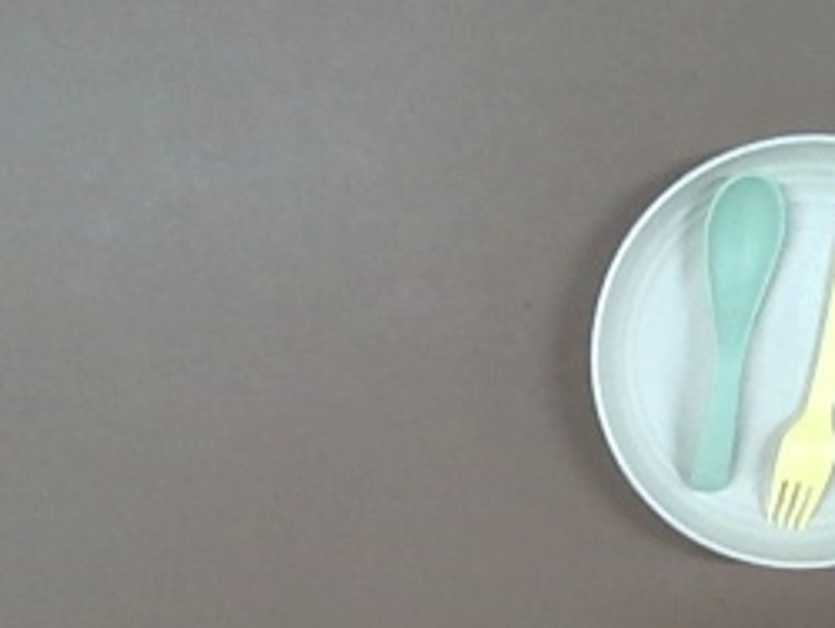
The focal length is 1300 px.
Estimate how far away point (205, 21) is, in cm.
60.3
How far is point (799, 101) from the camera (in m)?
0.601
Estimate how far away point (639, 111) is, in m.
0.604
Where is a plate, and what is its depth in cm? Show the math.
Pixel: (809, 352)
Endpoints: (808, 135), (808, 569)
Span in the image = 569 − 135 = 434 px
True span ≈ 20.4 cm
Distance from the camera = focal length × true span / span in the image = 1300 × 20.4 / 434 = 61.1 cm
